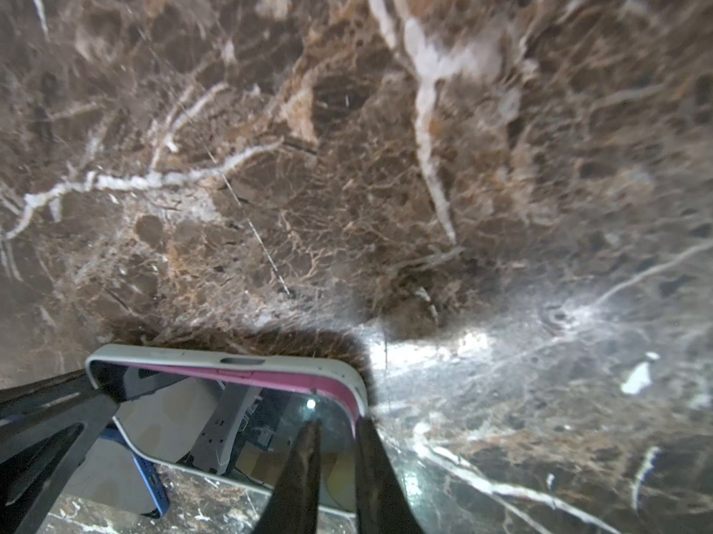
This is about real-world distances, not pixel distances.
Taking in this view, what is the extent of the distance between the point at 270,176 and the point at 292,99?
0.025m

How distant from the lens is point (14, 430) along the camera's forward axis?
0.122 m

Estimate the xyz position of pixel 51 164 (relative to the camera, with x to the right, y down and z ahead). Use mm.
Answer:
(-140, -44, 128)

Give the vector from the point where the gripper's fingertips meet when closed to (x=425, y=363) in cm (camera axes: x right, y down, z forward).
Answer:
(3.2, -1.6, 1.9)

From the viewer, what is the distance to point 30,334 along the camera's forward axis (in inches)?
7.11

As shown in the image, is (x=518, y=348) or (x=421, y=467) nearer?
(x=518, y=348)

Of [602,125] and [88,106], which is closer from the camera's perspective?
[602,125]

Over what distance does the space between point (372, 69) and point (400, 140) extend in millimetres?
20

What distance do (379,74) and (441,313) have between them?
7.3 cm

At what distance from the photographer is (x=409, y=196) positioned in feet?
0.310

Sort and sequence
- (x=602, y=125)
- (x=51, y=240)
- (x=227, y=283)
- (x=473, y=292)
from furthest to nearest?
(x=51, y=240) > (x=227, y=283) > (x=473, y=292) > (x=602, y=125)

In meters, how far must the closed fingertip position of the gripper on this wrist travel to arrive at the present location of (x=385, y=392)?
0.034

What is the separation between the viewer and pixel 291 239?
110 millimetres

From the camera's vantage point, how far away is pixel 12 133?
0.127 m

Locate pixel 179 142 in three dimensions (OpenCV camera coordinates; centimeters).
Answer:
(-6.7, -4.4, 10.8)

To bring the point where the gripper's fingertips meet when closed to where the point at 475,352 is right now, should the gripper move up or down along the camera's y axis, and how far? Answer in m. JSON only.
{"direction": "up", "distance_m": 0.022}

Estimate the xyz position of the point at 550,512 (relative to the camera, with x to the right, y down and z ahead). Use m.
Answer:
(0.075, 0.090, 0.122)

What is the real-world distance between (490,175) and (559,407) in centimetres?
7.8

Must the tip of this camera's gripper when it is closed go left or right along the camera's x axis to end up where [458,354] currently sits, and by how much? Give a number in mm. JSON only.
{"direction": "right", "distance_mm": 43}

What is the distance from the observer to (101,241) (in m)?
0.136

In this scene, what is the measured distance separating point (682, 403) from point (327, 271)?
0.115 m

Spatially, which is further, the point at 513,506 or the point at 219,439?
the point at 219,439

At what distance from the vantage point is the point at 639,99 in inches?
2.92

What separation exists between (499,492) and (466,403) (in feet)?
0.140

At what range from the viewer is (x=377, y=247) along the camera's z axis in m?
0.103

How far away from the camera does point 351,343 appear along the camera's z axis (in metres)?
0.119

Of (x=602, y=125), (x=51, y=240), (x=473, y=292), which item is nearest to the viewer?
(x=602, y=125)
